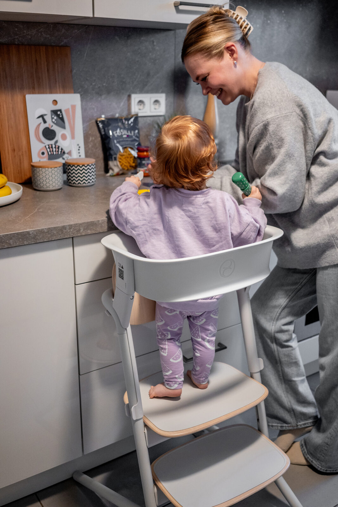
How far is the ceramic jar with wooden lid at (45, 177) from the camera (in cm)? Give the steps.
Opposite edges: (31, 175), (63, 175)
Physical size ≈ 10.7 cm
Apparent size = 63 - 31 = 32 px
Focal length ≈ 450 px
Depth = focal length · physical size / apparent size = 450 · 10.7 / 32 = 150.5 cm
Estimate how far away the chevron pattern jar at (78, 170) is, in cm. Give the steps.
Opposite edges: (66, 172), (95, 172)
Physical size ≈ 10.5 cm
Apparent size = 95 - 66 = 29 px
Depth = focal length · physical size / apparent size = 450 · 10.5 / 29 = 162.9 cm
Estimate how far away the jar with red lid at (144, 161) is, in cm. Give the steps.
Opposite edges: (144, 146), (144, 176)
Physical size ≈ 12.1 cm
Apparent size = 176 - 146 = 30 px
Depth = focal length · physical size / apparent size = 450 · 12.1 / 30 = 181.5 cm
